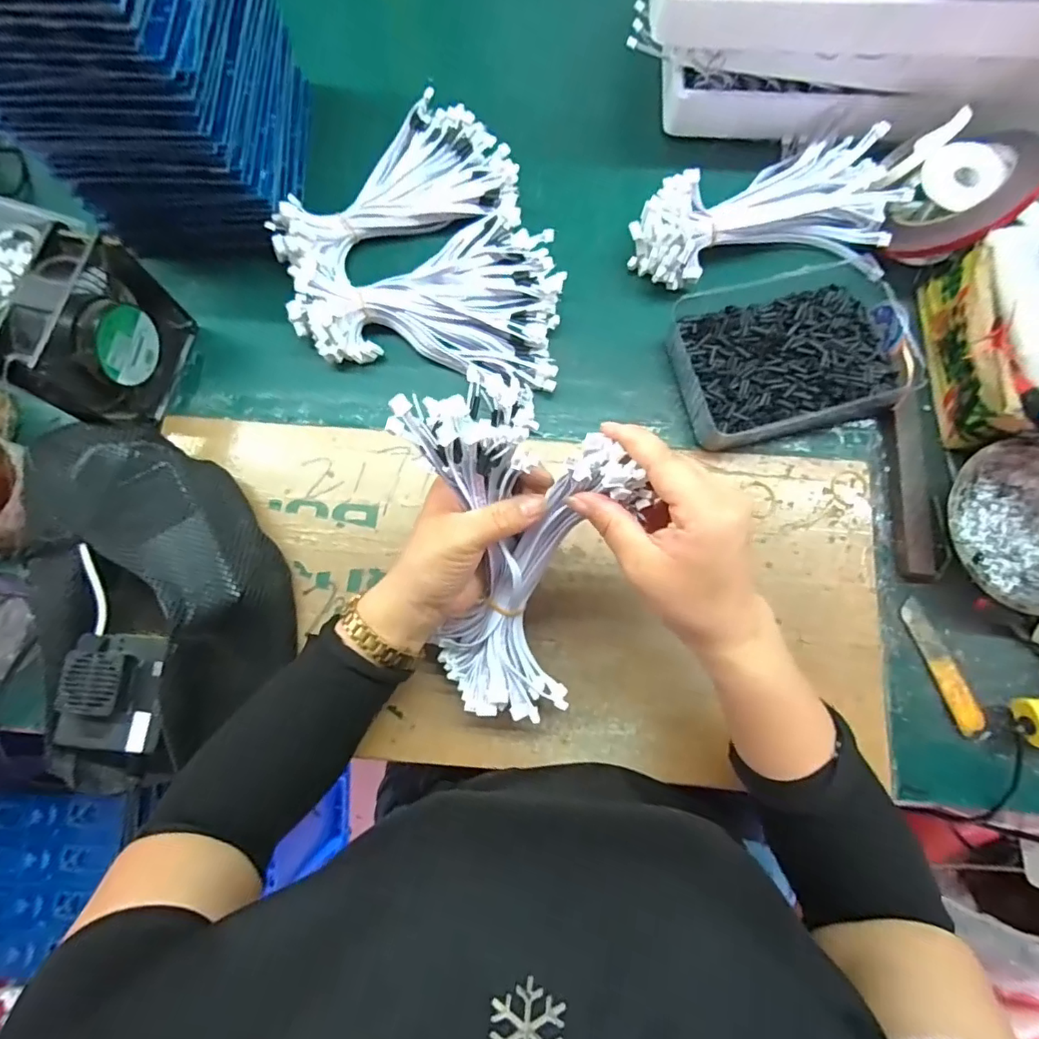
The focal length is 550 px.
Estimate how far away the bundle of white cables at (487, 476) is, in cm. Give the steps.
Opposite edges: (514, 378), (514, 721)
Actual size across the line of sight ≈ 21.1 cm
Size in the image = 721 - 378 = 343 px
Depth = focal length · actual size / size in the image = 550 · 21.1 / 343 = 33.8 cm
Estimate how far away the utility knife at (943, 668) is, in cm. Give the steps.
Opposite edges: (907, 599), (979, 738)
Actual size across the line of sight ≈ 11.9 cm
Size in the image = √((979 - 907)² + (738 - 599)²) = 157 px
Depth = focal length · actual size / size in the image = 550 · 11.9 / 157 = 41.7 cm
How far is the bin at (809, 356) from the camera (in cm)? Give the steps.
Opposite edges: (674, 377), (908, 321)
Actual size across the line of sight ≈ 20.3 cm
Size in the image = √((908 - 674)² + (377 - 321)²) = 241 px
Depth = focal length · actual size / size in the image = 550 · 20.3 / 241 = 46.3 cm
